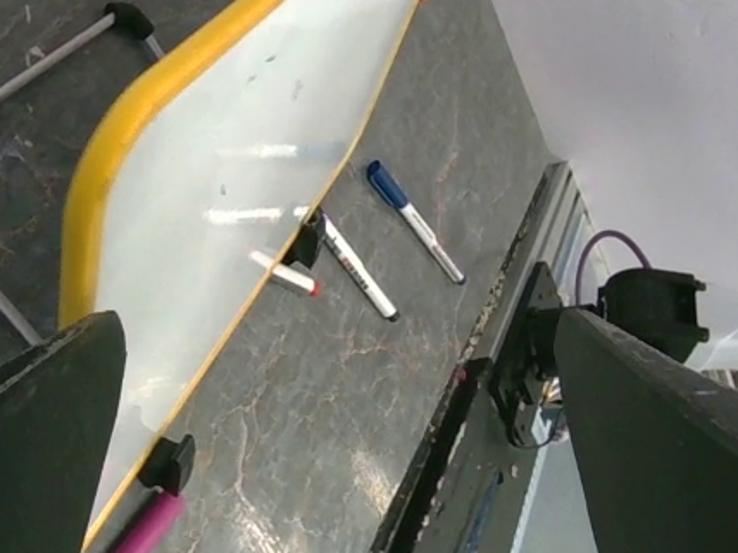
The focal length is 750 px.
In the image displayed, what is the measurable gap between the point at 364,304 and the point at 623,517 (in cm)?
38.2

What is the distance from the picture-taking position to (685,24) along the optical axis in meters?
0.782

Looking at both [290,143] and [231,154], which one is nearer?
[231,154]

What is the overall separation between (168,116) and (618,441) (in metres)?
0.097

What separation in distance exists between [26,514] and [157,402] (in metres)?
0.171

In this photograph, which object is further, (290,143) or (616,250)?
(616,250)

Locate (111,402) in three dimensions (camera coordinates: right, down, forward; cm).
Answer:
(-4.7, 2.3, 13.7)

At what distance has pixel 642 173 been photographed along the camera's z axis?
2.957 feet

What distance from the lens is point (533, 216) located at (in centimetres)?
81.1

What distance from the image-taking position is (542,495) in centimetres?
68.3

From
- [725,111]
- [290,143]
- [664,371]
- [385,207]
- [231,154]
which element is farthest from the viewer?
[725,111]

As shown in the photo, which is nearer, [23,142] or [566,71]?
[23,142]

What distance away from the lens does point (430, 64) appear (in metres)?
0.642

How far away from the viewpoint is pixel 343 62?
28.3 cm

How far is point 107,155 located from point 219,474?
26.7 centimetres

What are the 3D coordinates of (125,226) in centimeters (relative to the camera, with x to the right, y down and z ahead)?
(-4.9, -1.0, 14.7)

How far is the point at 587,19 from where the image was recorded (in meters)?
0.813

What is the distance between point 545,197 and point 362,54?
22.71 inches

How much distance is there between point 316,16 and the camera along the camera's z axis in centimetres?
20.6

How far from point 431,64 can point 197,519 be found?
44.2cm

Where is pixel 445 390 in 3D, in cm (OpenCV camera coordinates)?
(5.7, 8.5, 57.4)

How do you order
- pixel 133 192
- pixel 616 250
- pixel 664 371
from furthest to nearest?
pixel 616 250, pixel 133 192, pixel 664 371

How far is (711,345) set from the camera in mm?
605
